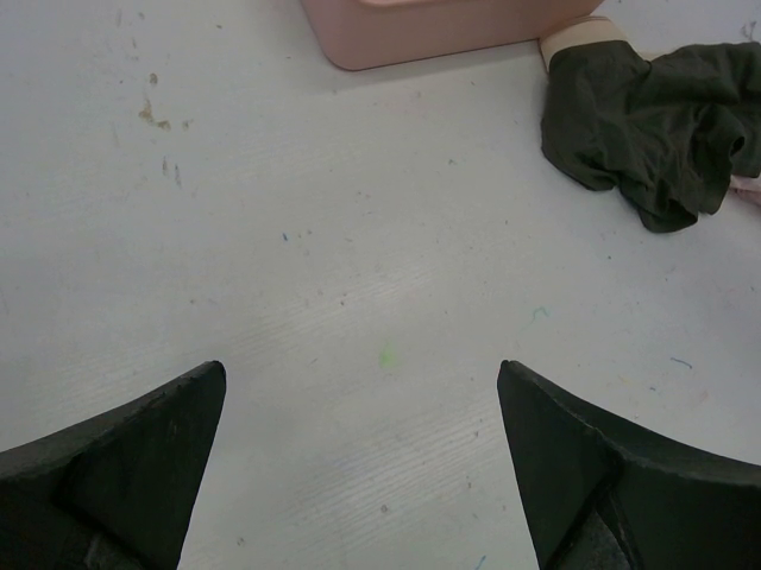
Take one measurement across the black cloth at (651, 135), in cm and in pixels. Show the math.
Physical size ~ 16.5 cm
Edge pixels: (651, 62), (651, 230)
Size in the image = 230 - 62 = 168 px
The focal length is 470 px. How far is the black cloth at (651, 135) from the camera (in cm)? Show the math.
Distance from the camera = focal length * physical size / size in the image = 470 * 16.5 / 168 = 46.2 cm
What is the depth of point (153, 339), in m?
0.295
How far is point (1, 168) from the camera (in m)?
0.293
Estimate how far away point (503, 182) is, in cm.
40.9
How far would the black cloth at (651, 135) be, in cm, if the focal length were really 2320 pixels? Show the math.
Distance from the camera = focal length * physical size / size in the image = 2320 * 16.5 / 168 = 227.9 cm
